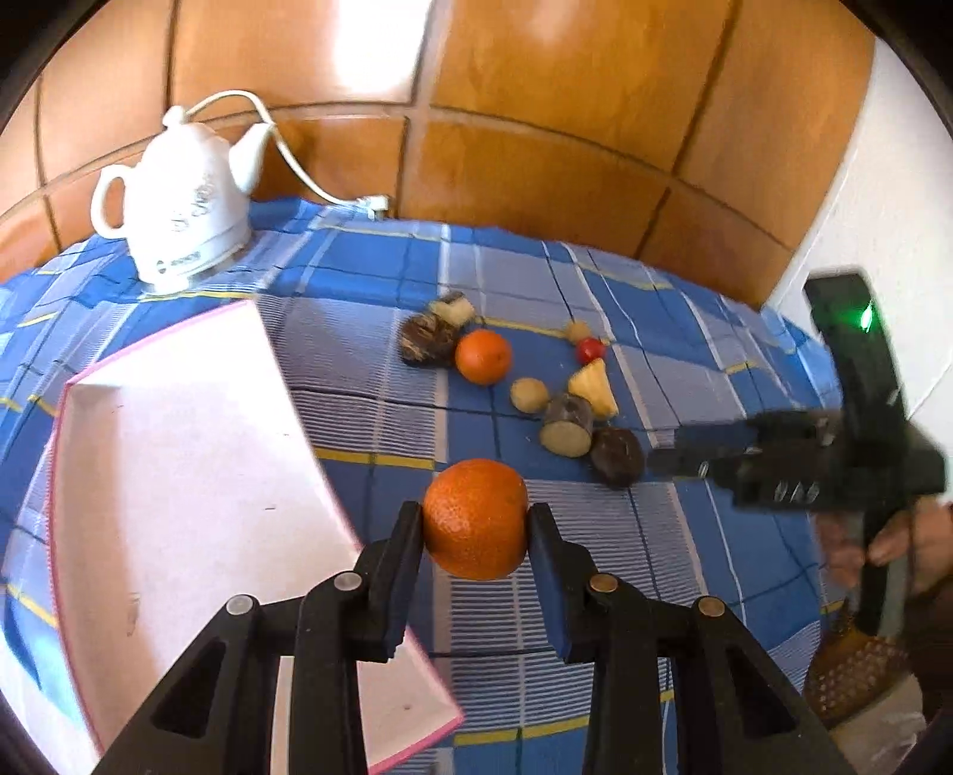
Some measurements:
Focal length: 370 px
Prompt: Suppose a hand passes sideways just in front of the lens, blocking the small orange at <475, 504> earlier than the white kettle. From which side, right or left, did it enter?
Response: right

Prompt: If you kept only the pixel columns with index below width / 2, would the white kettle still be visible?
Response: yes

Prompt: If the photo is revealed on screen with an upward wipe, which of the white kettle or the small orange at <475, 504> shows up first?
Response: the small orange

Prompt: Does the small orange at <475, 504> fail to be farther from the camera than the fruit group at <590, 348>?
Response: yes

